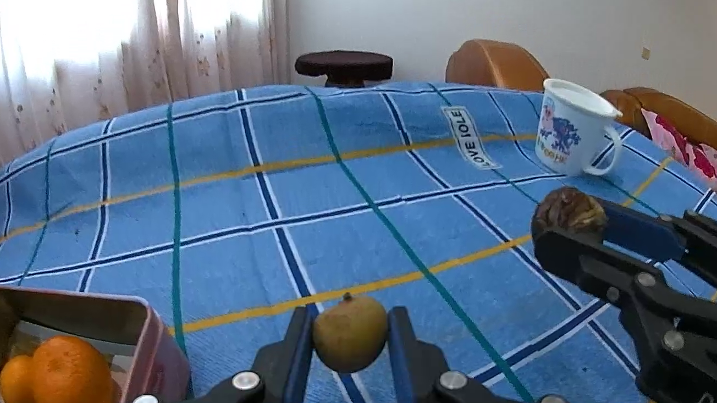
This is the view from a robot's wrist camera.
Query: If someone looks at this photo as it is, which side, right or left, should they search for the small orange at (80, 369)?
Result: left
Query: Tap the small orange at (80, 369) on its side farthest from the small round yellow-brown fruit at (352, 329). Does it scoot left or right as the camera sees it?
Result: right
